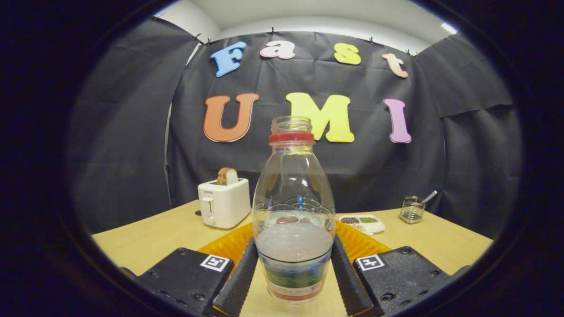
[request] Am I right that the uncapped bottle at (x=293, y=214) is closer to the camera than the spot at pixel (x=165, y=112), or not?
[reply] Yes.
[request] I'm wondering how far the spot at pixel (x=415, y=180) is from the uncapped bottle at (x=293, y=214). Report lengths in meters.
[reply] I get 0.959 m.
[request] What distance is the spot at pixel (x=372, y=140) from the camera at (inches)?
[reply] Estimated at 27.4 in.
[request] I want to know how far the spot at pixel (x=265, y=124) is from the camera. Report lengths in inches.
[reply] It's 30.0 in away.
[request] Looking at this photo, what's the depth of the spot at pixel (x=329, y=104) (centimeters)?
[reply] The spot at pixel (x=329, y=104) sits about 74.4 cm away.
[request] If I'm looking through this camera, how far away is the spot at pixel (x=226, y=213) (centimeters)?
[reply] Its depth is about 43.7 cm.
